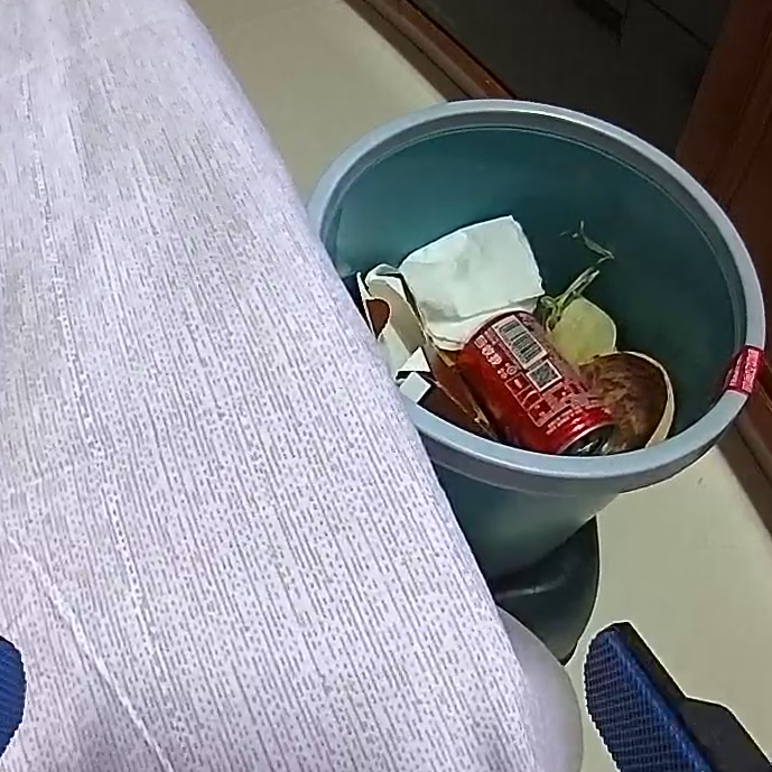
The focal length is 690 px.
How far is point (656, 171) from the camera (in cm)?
32.8
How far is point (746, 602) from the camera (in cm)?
62.8
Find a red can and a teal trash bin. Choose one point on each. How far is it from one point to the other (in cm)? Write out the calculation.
Red can: pixel (536, 397), depth ≈ 35.8 cm
Teal trash bin: pixel (679, 290), depth ≈ 35.0 cm
Difference in the image plane ≈ 11.2 cm
Depth difference = 35.8 - 35.0 = 0.8 cm
Distance = √(difference in the image plane² + depth difference²) = √(11.2² + 0.8²) = 11.2 cm
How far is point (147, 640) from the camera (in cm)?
18.7
